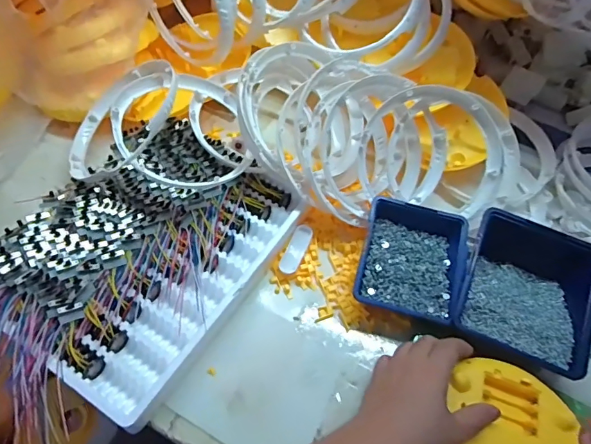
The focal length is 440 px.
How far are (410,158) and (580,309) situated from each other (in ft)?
0.894

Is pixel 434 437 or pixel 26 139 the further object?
pixel 26 139

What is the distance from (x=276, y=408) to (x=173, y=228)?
0.239 metres

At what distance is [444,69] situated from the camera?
0.651 metres

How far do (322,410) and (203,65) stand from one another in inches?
20.62

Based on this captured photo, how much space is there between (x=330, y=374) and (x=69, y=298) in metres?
0.294

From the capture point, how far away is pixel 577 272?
55.0 centimetres

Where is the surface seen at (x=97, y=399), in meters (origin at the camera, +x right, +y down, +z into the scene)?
(-0.190, 0.171, 0.425)

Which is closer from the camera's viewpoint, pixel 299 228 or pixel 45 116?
pixel 299 228

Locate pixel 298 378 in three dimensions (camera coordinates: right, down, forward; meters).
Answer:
(0.003, 0.174, 0.498)

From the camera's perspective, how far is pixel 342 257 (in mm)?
576

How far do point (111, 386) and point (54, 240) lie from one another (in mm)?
174

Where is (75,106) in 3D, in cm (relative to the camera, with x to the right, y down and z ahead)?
(-31.1, -16.3, 62.4)

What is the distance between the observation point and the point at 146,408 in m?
0.439

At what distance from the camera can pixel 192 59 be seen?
27.14 inches

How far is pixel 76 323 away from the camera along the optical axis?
1.538ft

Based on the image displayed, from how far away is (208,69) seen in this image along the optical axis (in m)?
0.689

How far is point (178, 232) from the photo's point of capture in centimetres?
53.7

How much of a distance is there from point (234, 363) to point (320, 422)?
4.41 inches

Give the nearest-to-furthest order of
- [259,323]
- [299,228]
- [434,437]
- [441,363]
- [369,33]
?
[434,437]
[441,363]
[259,323]
[299,228]
[369,33]

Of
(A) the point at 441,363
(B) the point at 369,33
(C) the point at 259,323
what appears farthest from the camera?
(B) the point at 369,33

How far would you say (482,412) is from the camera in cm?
42.3

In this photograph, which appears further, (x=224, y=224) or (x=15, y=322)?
(x=224, y=224)
